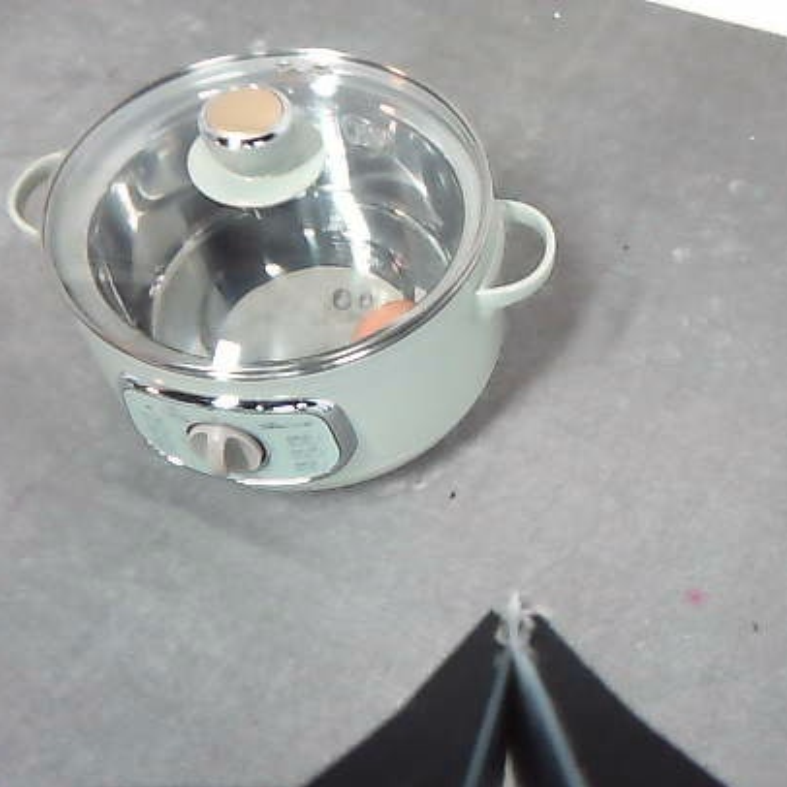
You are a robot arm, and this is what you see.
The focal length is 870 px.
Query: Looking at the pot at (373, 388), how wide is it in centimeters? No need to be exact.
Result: about 24 cm
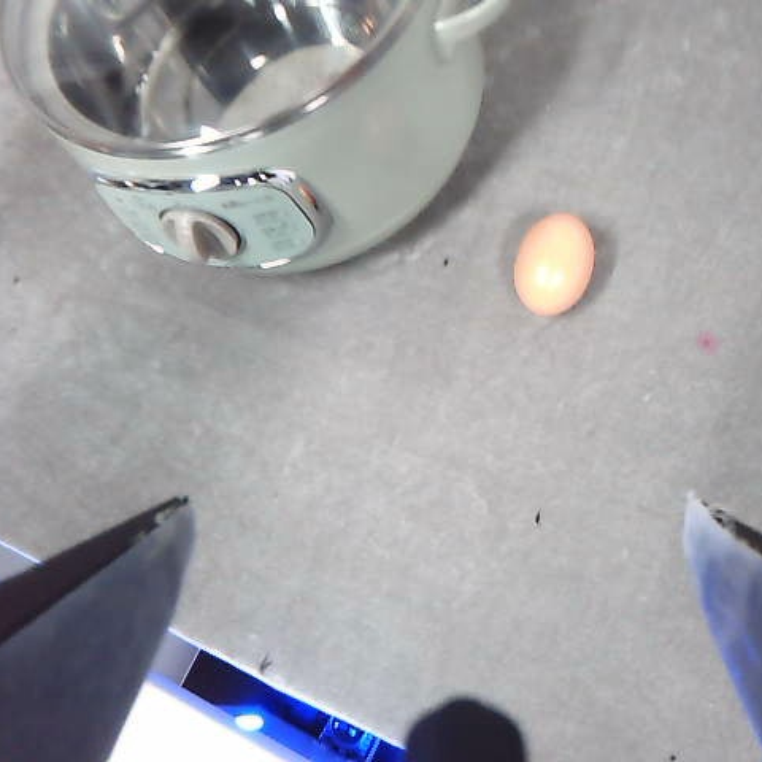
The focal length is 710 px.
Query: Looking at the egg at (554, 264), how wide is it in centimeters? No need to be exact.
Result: about 4 cm
